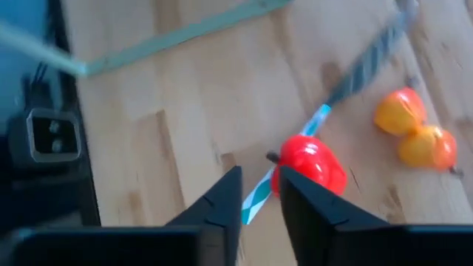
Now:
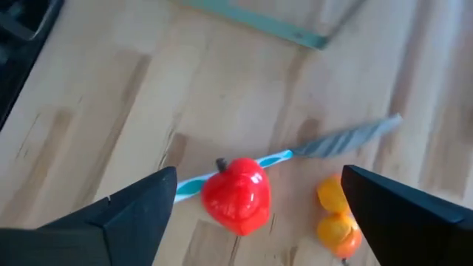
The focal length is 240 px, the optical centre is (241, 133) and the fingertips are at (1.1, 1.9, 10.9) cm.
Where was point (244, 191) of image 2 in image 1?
[307, 167]
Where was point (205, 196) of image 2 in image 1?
[279, 191]
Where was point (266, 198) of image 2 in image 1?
[332, 160]
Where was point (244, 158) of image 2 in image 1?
[289, 139]
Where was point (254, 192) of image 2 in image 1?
[317, 162]
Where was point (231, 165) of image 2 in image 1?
[282, 151]
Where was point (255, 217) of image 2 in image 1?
[333, 183]
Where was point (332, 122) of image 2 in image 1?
[347, 54]
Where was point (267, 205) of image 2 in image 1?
[337, 166]
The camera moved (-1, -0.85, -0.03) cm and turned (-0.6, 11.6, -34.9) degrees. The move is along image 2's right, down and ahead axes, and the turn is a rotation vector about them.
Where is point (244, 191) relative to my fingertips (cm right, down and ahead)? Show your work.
In image 1: (307, 167)
Lens distortion: small
Corrected for the turn = (307, 167) rotated by (0.6, -11.6, 34.9) degrees = (230, 180)
Disparity in x = 230 − 244 = -14 px
Pixels from centre = 230 − 241 = -11 px
Depth = (focal length × move right − pixels from centre × move ahead) / disparity = (240 × (-1) − (-11) × (-0.03)) / (-14) = (-240 − 0.33) / (-14) = -240.33 / (-14) = 17.2 cm
Right of the camera = (x − centre x) × depth / focal length = (244 − 241) × 17.2 / 240 = 0.2 cm
Down from the camera = (y − centre y) × depth / focal length = (191 − 133) × 17.2 / 240 = 4.2 cm
Offset = (right, down, depth) − fingertips = (0.2, 4.2, 17.2) − (1.1, 1.9, 10.9) = (-0.9, 2.3, 6.3) cm
If I closed now, would that point be between the fingertips? no
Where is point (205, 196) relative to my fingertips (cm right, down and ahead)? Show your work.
In image 1: (279, 191)
Lens distortion: small, but the parallax is too slight for a reliable depth
Depth ≈ 18.4 cm
Right of the camera = (x − centre x) × depth / focal length = (205 − 241) × 18.4 / 240 = -2.8 cm
Down from the camera = (y − centre y) × depth / focal length = (196 − 133) × 18.4 / 240 = 4.8 cm
Offset = (right, down, depth) − fingertips = (-2.8, 4.8, 18.4) − (1.1, 1.9, 10.9) = (-3.9, 2.9, 7.5) cm
If I closed now, would that point be between the fingertips? no
